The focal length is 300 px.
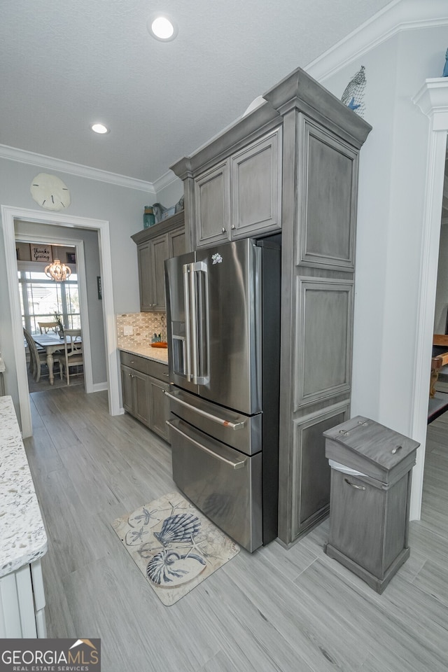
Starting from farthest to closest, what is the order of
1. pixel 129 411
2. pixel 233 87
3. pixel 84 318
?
pixel 84 318 > pixel 129 411 > pixel 233 87

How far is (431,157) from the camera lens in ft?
5.44

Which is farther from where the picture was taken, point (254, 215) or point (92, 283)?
point (92, 283)

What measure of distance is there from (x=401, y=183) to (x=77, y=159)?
326cm

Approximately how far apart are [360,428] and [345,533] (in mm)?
573

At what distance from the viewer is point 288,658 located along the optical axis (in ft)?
4.05

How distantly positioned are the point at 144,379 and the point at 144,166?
8.20 ft

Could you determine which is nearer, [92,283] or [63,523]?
[63,523]

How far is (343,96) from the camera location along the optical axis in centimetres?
197

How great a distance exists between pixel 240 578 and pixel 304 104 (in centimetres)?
249

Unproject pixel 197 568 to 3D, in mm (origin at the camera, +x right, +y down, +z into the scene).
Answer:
(-151, 1304, 1661)

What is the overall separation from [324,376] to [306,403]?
223 mm

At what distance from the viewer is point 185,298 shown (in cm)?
190

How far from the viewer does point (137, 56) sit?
1.92 m

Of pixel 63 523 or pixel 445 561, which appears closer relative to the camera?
pixel 445 561

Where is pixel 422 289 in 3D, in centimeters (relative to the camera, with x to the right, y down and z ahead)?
(117, -27, 175)

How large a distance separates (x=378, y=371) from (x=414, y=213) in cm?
97

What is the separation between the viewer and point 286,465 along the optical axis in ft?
5.62

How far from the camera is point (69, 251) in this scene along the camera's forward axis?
24.1ft

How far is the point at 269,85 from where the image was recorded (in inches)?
88.6

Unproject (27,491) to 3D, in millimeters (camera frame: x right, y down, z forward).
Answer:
(-581, 459, 875)

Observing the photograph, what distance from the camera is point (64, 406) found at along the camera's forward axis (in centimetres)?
436

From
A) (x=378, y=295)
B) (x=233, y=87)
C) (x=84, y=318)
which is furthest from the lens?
(x=84, y=318)
